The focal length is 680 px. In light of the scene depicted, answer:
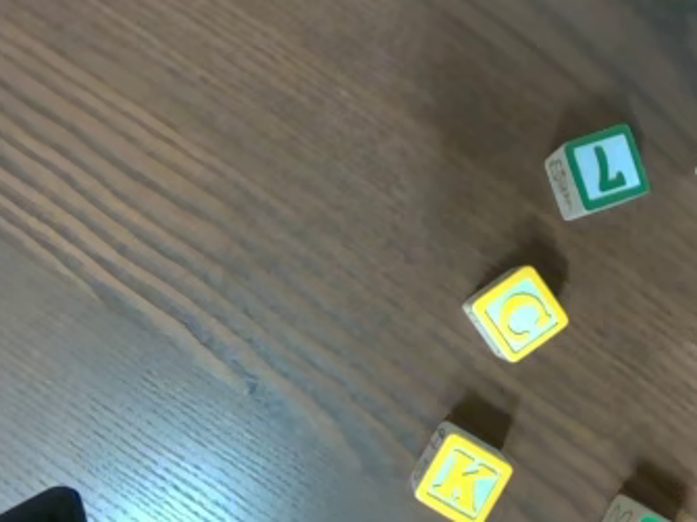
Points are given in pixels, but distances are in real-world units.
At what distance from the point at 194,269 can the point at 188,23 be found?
110 millimetres

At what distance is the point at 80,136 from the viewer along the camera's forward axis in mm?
311

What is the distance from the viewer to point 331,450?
0.30 meters

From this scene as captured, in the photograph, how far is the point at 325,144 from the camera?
1.010 ft

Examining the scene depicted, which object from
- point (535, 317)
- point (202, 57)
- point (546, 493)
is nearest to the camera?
point (535, 317)

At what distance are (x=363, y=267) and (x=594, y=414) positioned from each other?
0.407 ft

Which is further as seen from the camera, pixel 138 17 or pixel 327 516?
pixel 138 17

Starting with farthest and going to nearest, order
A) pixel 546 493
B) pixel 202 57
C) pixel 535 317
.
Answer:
pixel 202 57 → pixel 546 493 → pixel 535 317

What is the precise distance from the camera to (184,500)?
0.30m

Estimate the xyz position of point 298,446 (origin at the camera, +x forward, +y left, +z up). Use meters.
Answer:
(0.297, 0.021, -0.082)

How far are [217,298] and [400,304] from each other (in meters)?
0.08

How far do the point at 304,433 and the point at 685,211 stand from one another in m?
0.20

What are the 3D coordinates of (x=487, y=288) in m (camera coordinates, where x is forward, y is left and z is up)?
(0.274, -0.058, -0.011)

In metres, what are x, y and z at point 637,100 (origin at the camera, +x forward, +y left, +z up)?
(0.306, -0.134, 0.074)

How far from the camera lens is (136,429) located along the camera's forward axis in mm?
300

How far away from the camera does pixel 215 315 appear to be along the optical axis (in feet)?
0.99

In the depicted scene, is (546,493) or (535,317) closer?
(535,317)

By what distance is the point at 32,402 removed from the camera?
30.2 centimetres

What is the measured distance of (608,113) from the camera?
12.03 inches

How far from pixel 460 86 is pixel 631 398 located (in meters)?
0.16

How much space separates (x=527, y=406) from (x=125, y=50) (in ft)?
0.79

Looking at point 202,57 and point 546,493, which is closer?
point 546,493

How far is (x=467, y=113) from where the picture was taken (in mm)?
307
